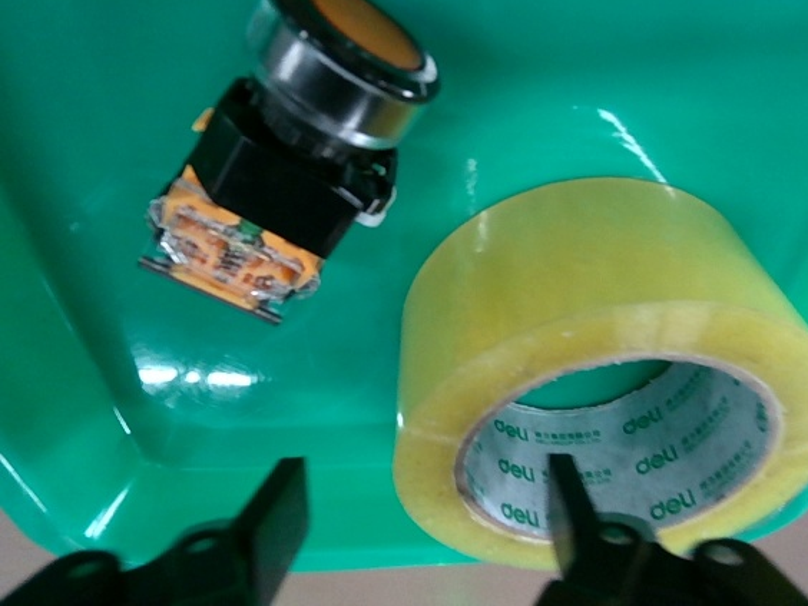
(1) Sweeping sideways from the photo's centre, which direction gets you to the edge without ever passing the tape, right or left?
Solution: left
(2) If the hand sits mid-frame, which side of it, right or left, has more room to spare because of the green tray @ (731, 60)?
Solution: left
